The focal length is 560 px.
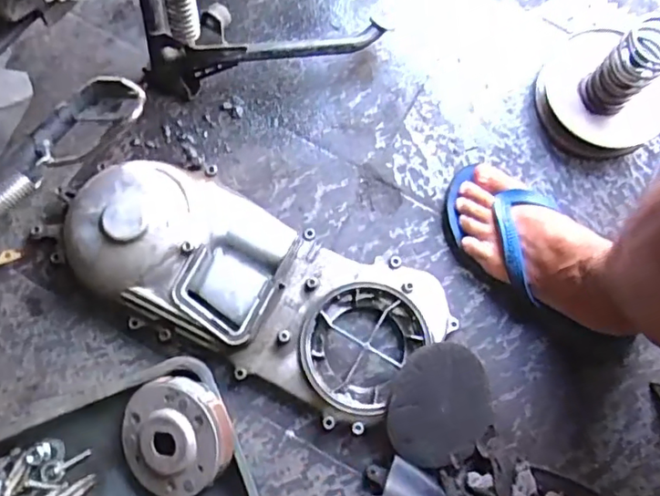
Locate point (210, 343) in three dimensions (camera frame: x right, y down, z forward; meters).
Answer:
(-0.124, 0.099, 0.581)

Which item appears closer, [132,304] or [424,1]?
[132,304]

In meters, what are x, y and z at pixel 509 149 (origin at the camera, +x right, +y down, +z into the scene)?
(0.218, -0.120, 0.680)

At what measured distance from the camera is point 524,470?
563 mm

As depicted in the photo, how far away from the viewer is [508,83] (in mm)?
702

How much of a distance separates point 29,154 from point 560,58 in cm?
60.7

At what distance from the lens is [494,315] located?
638 millimetres

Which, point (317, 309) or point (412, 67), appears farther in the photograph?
point (412, 67)

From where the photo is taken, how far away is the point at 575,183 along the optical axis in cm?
66.9

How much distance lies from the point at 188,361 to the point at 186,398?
4.1 cm

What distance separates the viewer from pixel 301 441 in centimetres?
60.4

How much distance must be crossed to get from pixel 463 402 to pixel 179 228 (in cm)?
35.3

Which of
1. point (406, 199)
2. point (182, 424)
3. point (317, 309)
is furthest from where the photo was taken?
point (406, 199)

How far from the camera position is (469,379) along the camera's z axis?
0.597m

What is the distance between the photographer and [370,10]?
718 millimetres

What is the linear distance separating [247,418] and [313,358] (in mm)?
98

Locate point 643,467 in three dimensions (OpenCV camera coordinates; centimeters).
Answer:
(33.7, 23.6, 60.3)

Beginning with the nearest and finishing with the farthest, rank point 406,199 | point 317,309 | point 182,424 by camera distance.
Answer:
1. point 182,424
2. point 317,309
3. point 406,199

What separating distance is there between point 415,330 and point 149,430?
0.291m

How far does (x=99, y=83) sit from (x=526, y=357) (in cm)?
51.0

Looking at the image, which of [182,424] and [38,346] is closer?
[182,424]

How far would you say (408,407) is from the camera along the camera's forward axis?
567 millimetres

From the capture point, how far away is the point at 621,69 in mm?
619
